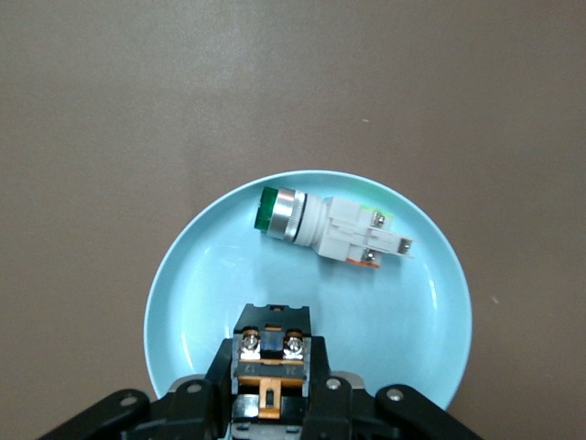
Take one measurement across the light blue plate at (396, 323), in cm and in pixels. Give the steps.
True size ≈ 17.6 cm
Edges: (154, 280), (467, 293)
Size in the image = √((467 − 154)² + (293 − 280)²) = 313 px
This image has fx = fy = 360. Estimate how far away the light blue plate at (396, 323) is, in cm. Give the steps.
Distance from the camera = focal length × true size ÷ size in the image = 360 × 17.6 ÷ 313 = 20.2 cm
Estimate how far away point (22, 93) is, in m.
0.19
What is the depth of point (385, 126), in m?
0.21
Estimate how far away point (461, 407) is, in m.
0.23
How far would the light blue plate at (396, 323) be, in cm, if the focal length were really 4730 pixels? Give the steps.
Distance from the camera = focal length × true size ÷ size in the image = 4730 × 17.6 ÷ 313 = 266.0 cm
